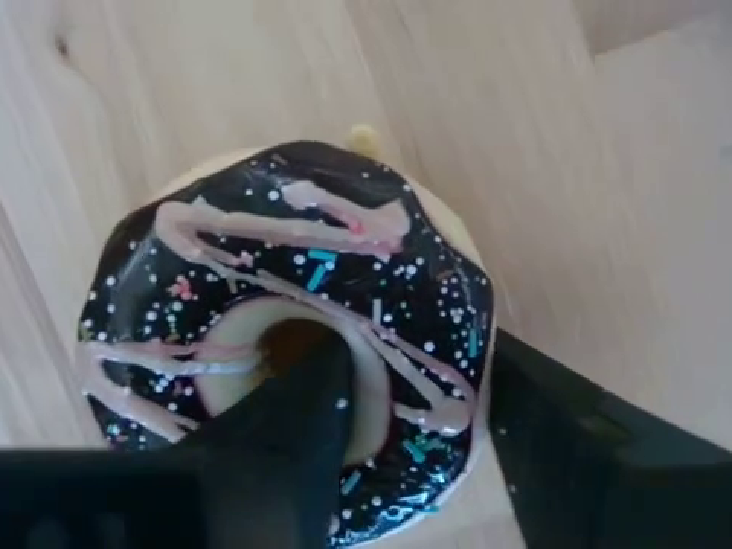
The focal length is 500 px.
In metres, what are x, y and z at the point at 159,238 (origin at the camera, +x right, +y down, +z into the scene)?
(-0.035, -0.006, 0.083)

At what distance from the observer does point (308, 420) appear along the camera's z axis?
6.6 centimetres

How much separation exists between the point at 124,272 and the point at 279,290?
0.027 metres

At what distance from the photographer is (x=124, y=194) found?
112 mm

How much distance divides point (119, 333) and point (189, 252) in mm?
19

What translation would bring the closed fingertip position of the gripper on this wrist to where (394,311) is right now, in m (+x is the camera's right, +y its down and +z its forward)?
(-0.008, -0.012, -0.025)

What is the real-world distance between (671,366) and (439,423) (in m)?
0.060

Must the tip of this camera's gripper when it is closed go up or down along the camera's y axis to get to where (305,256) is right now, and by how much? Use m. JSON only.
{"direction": "up", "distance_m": 0.021}

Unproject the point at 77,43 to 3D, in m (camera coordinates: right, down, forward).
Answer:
(-0.063, -0.051, 0.108)

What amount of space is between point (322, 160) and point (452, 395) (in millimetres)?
48

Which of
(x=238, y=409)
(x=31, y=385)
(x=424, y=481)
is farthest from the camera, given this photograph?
(x=31, y=385)

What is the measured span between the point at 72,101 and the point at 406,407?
9.8 centimetres

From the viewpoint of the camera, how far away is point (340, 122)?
10.7 cm

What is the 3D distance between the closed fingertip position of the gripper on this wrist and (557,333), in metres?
0.031

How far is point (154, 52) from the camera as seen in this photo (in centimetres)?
10.7

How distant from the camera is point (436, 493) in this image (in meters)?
0.093

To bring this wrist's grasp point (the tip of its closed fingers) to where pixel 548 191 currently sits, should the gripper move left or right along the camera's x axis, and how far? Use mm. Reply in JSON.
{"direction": "right", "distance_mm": 27}

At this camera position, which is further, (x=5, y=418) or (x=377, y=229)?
(x=5, y=418)

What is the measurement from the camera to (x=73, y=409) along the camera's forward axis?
0.391 ft

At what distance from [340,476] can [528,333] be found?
0.051m

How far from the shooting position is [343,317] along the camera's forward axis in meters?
0.084

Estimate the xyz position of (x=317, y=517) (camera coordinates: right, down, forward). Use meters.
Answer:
(-0.007, 0.035, 0.071)

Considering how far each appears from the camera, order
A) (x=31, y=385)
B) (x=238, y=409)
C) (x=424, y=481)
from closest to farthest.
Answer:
(x=238, y=409), (x=424, y=481), (x=31, y=385)

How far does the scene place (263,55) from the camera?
106mm

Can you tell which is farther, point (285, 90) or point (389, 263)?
point (285, 90)

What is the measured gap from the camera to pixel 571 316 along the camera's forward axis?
11.0 centimetres

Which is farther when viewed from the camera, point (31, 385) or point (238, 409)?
point (31, 385)
